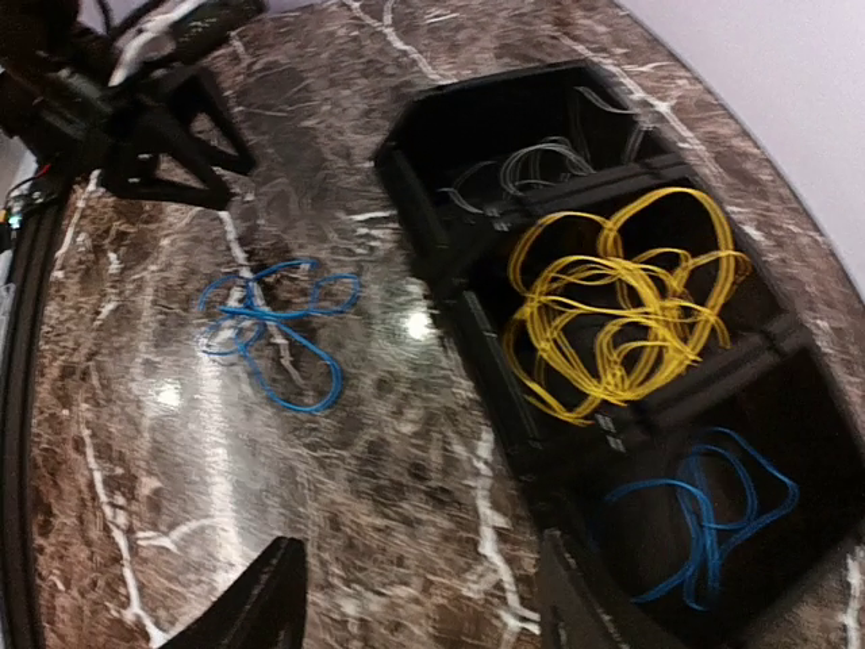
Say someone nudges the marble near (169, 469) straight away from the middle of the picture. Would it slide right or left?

left

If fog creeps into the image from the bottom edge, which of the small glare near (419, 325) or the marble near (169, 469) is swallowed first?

the marble

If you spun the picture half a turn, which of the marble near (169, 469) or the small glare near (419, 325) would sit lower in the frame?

the small glare

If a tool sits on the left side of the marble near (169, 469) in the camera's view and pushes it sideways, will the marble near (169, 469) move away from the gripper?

no

